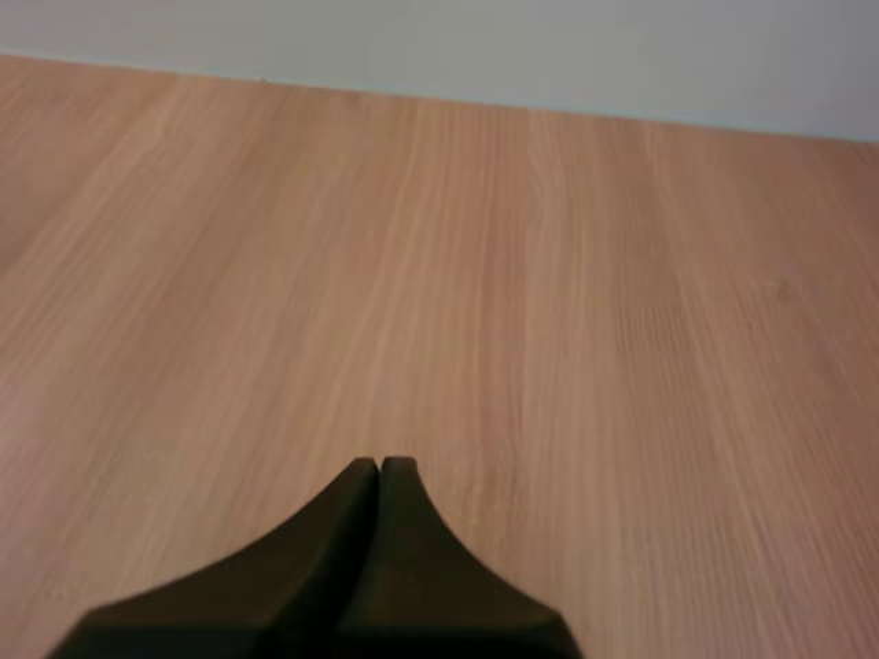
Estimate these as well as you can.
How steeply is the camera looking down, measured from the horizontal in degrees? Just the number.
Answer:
51
